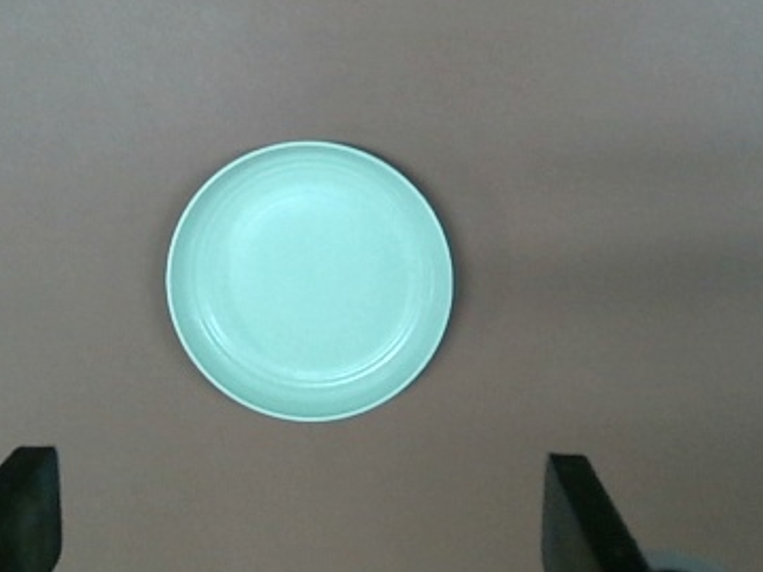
> How far forward along the gripper's pointing direction does the mint plate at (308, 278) sit relative to the gripper's fingertips?
About 42.5 centimetres.
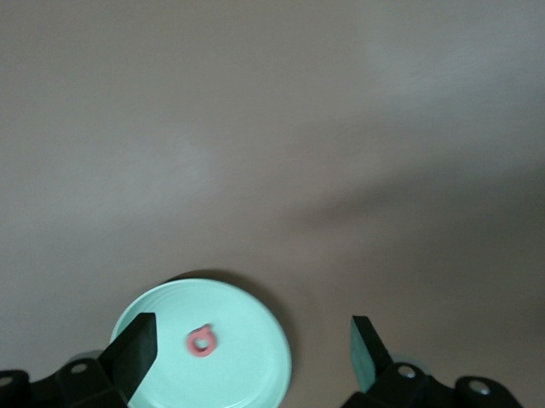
> How far forward along the gripper's pointing direction does the mint green plate at (256, 341) sit relative to the gripper's fingertips?
About 20.3 centimetres.
